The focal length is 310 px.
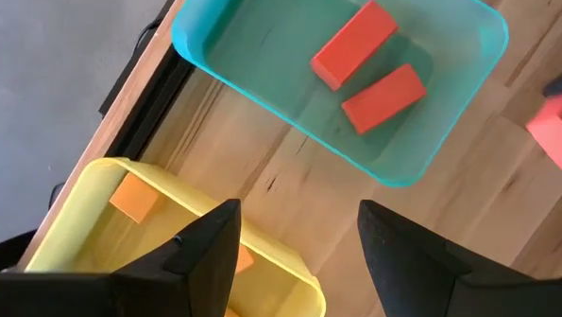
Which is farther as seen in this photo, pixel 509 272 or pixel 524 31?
pixel 524 31

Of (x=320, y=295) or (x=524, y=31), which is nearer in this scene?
(x=320, y=295)

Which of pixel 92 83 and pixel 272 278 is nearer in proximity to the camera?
pixel 272 278

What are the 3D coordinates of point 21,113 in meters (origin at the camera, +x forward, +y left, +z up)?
(1.100, 0.955, 0.167)

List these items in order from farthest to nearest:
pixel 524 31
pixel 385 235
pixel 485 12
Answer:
1. pixel 524 31
2. pixel 485 12
3. pixel 385 235

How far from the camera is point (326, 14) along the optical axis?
0.253m

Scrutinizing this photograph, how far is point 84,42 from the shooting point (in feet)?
3.559

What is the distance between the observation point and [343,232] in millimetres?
263

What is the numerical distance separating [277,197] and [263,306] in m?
0.097

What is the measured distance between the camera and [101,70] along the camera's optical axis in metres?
1.087

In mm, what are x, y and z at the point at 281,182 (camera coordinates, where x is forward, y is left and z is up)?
(261, -1, -20)

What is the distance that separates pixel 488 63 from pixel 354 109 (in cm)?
9.0

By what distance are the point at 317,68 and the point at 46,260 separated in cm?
24.4

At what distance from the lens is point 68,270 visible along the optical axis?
0.254 m

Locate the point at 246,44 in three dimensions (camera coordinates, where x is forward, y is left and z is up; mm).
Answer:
(255, 29, 94)

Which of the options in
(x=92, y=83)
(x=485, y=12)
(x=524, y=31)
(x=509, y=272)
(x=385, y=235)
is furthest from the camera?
(x=92, y=83)

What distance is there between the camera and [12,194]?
1.112m

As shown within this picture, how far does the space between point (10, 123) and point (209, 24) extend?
127.8 centimetres

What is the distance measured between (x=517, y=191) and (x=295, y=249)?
194 millimetres

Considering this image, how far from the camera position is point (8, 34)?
42.88 inches

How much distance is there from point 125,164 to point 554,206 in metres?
0.341

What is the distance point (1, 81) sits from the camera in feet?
3.600

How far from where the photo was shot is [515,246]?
0.855 ft
